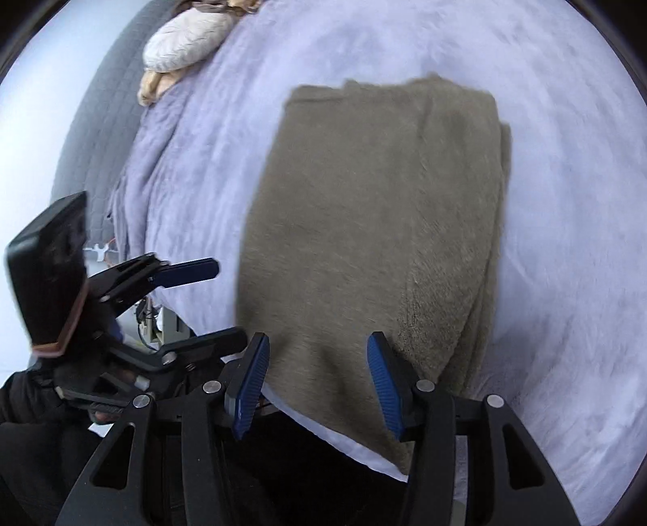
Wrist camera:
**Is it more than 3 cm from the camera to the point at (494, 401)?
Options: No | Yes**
Yes

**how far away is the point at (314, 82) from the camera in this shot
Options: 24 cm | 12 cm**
24 cm

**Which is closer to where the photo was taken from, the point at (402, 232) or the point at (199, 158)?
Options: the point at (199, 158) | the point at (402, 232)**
the point at (402, 232)

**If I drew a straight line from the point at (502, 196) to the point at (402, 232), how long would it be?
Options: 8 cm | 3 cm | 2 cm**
8 cm

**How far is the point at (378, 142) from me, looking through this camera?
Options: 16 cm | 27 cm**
16 cm

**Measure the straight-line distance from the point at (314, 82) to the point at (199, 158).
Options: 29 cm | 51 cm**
29 cm

